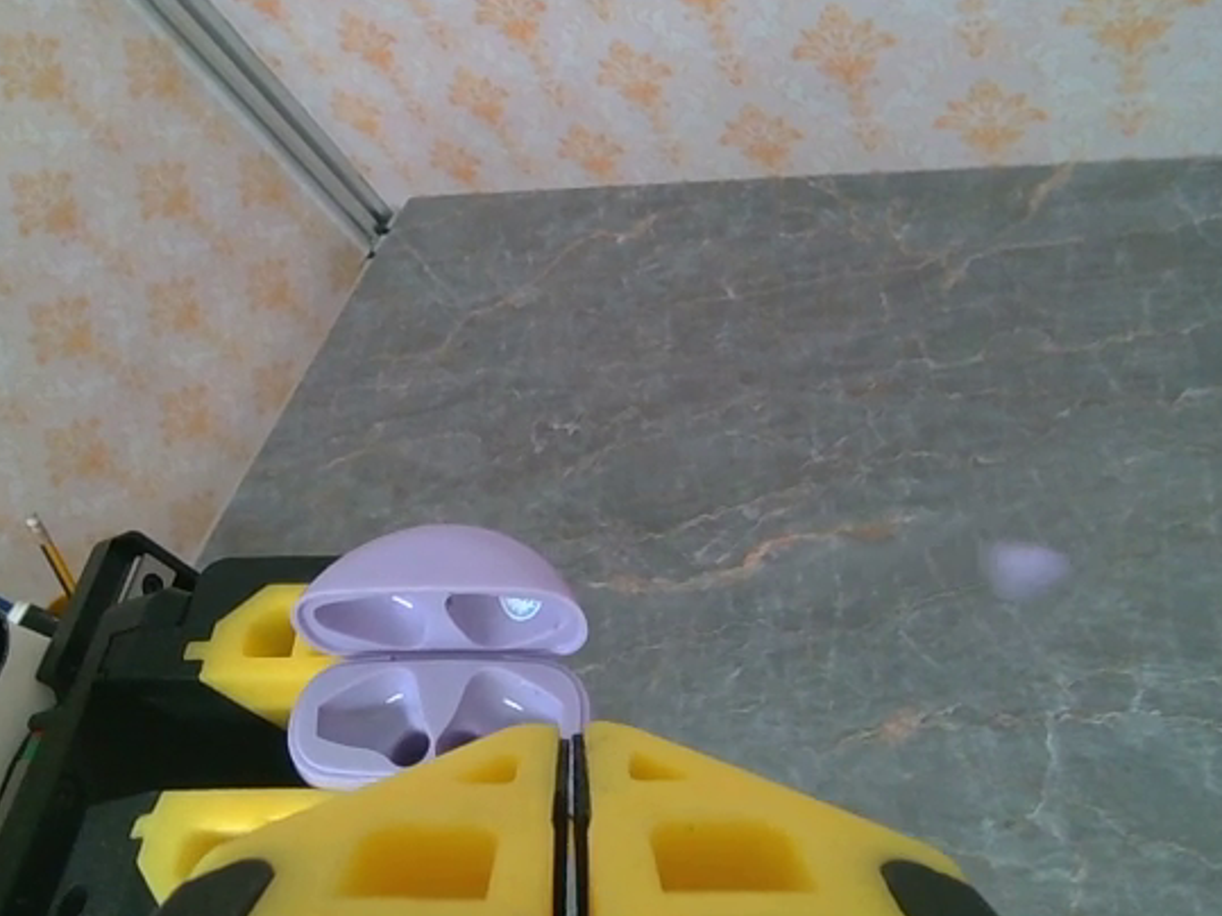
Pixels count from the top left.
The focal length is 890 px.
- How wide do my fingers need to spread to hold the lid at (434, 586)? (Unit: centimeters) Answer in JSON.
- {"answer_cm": 2.1}
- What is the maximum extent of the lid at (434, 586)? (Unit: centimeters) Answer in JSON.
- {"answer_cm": 4.1}
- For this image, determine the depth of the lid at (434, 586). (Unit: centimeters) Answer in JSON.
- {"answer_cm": 13.5}
